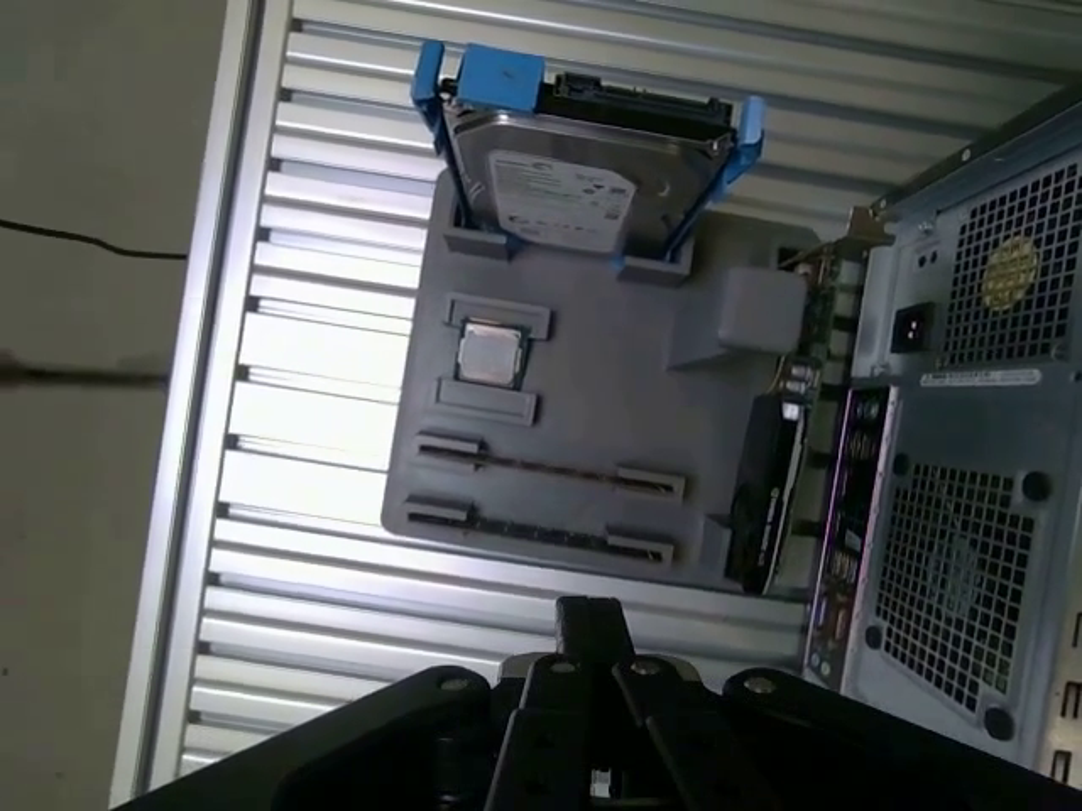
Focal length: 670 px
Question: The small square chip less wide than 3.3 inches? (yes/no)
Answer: Yes.

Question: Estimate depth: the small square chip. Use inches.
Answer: 14

